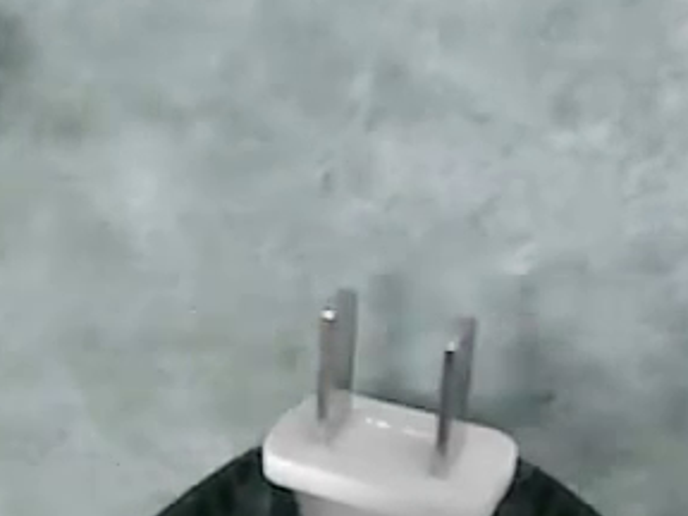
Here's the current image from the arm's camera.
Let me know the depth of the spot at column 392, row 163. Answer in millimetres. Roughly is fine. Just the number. 111
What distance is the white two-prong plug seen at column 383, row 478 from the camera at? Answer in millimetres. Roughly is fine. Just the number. 109
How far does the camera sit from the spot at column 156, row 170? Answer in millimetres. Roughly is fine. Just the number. 115
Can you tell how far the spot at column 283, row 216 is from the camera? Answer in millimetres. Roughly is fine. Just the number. 115
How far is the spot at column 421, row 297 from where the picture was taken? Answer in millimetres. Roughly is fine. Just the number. 117
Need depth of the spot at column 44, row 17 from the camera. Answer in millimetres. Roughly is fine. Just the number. 109
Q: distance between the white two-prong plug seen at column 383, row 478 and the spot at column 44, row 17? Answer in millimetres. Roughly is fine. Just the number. 56
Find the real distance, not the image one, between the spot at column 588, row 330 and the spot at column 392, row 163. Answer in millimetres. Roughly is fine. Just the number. 28
